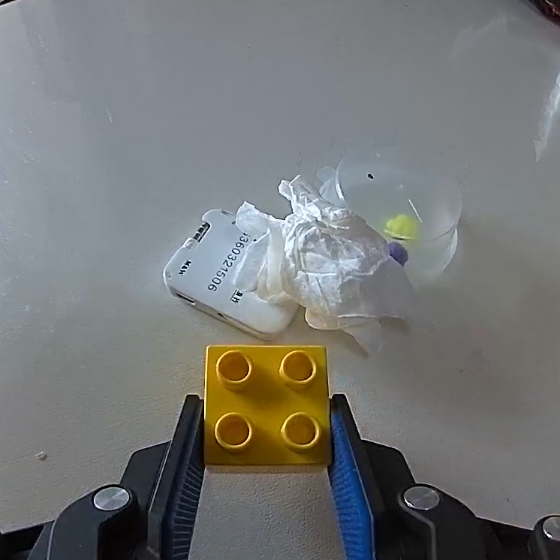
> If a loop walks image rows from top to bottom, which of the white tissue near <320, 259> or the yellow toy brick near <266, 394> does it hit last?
the yellow toy brick
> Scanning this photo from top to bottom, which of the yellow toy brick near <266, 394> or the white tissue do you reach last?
the yellow toy brick
